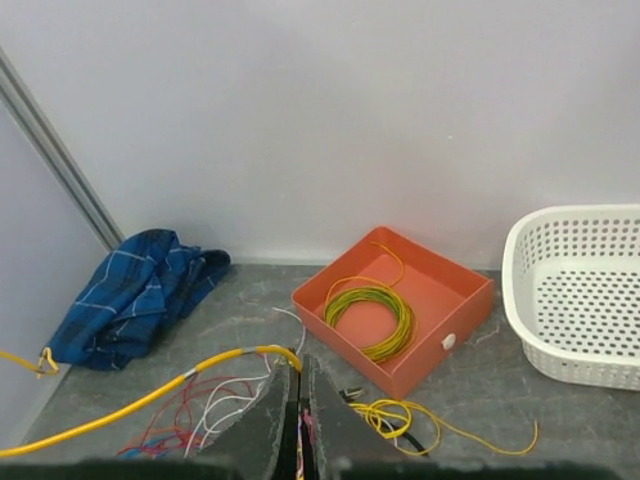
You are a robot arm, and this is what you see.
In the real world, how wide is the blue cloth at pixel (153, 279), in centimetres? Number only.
23.7
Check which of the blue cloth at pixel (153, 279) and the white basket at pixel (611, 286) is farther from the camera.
blue cloth
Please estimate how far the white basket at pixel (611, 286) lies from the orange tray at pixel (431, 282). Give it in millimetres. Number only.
229
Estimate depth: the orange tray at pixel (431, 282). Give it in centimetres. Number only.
72.1
